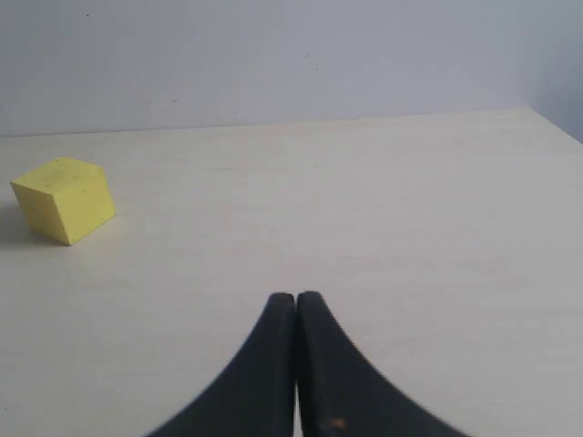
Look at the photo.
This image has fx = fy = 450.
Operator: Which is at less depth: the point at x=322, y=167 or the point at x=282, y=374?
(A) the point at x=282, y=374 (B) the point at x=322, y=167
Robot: (A)
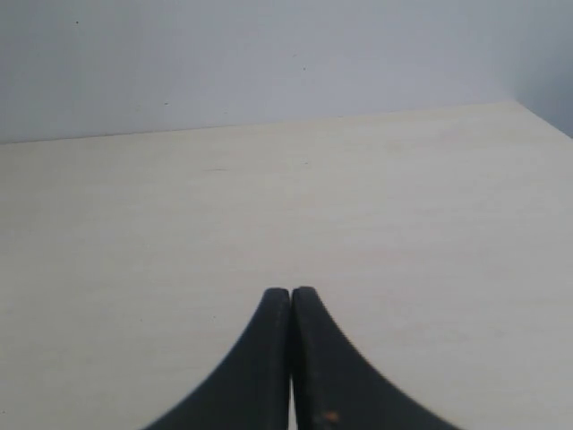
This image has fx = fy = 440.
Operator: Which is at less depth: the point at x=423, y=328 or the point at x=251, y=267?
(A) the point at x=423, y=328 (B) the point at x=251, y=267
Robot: (A)
